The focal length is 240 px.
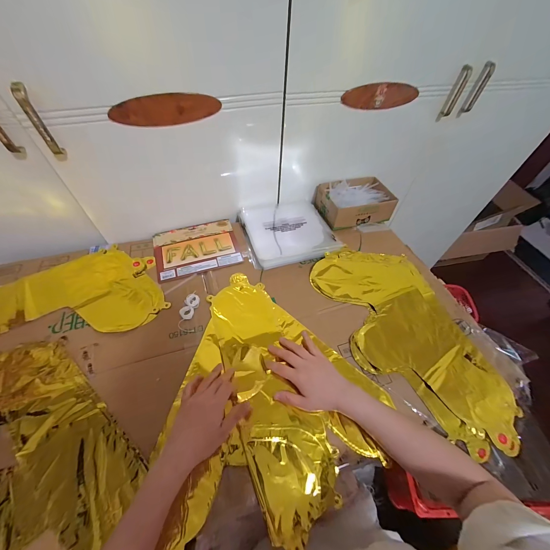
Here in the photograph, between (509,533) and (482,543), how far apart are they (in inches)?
1.11

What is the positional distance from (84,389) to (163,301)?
192 millimetres

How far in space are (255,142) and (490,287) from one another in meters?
1.026

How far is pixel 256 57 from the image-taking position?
0.606m

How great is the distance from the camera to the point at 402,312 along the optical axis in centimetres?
52.2

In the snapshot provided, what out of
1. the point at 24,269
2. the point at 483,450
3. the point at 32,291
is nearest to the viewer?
the point at 483,450

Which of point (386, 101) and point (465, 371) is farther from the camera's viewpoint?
point (386, 101)

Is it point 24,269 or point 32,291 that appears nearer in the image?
point 32,291

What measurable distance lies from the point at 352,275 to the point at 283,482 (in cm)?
40.7

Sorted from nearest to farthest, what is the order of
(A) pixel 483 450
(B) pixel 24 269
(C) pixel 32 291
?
(A) pixel 483 450 < (C) pixel 32 291 < (B) pixel 24 269

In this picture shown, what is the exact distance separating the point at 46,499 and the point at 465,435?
2.086ft

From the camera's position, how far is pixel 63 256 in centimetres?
57.9

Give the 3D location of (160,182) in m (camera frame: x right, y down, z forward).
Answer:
(-0.286, -0.232, 0.610)

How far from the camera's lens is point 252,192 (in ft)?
2.257

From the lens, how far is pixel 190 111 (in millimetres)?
468

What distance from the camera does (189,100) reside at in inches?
18.01

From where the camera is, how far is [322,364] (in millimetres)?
430

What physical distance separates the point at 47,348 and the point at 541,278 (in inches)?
47.13

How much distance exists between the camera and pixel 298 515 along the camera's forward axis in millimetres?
333

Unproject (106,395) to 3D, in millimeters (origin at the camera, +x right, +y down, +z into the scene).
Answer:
(-279, 200, 403)

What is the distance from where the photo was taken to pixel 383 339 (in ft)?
1.605

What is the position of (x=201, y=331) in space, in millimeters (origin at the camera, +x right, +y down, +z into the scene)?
(-144, 111, 477)

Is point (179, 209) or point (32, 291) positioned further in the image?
point (179, 209)
